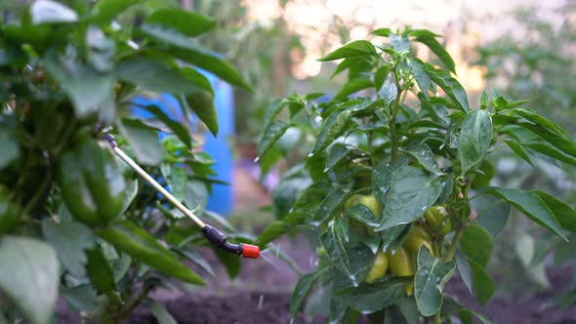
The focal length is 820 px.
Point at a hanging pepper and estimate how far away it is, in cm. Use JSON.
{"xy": [91, 182], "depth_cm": 80.8}
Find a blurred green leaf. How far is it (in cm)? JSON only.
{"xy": [146, 250], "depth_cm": 85.0}
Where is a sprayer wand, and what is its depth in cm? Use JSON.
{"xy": [186, 212], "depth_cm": 96.1}
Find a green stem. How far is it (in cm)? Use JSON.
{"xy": [394, 119], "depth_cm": 105.9}
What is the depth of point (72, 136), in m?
0.833
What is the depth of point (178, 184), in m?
1.174
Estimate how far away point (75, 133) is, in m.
0.831
